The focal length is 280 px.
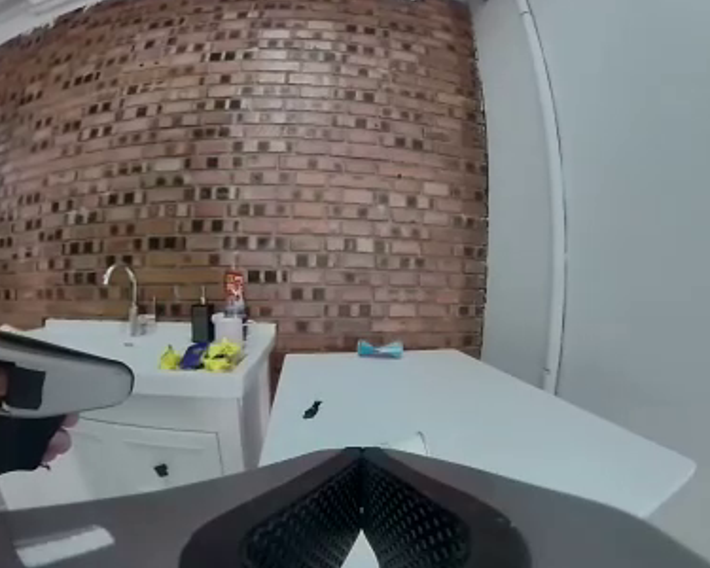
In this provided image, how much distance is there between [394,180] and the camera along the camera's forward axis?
1.080 metres

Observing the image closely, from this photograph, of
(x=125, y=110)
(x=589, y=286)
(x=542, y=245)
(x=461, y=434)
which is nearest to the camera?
(x=461, y=434)

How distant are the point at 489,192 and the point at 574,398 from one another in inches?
33.83

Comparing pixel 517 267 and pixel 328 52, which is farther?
pixel 328 52

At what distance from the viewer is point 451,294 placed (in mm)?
1120

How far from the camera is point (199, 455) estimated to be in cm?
52.9

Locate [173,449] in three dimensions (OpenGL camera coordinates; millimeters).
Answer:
(-416, -367, -520)

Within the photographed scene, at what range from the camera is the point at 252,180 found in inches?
39.55

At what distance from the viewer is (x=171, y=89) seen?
0.949 m

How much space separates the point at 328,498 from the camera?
0.078 m

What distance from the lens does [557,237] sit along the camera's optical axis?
2.411ft

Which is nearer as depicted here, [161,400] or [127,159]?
[161,400]

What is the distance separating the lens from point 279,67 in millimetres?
1010

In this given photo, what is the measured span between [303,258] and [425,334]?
0.557 metres

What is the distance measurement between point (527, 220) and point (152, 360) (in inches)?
48.15

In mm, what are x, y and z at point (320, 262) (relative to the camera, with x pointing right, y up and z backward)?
(-125, 81, -1044)

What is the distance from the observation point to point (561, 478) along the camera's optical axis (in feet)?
0.890

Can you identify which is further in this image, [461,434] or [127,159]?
[127,159]

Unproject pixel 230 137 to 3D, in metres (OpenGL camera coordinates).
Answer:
(-0.474, 0.565, -0.990)

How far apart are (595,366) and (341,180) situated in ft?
3.338

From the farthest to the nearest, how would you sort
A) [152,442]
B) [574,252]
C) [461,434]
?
1. [574,252]
2. [152,442]
3. [461,434]

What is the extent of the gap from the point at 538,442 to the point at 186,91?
154.1cm

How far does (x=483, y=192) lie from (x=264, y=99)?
3.171 ft
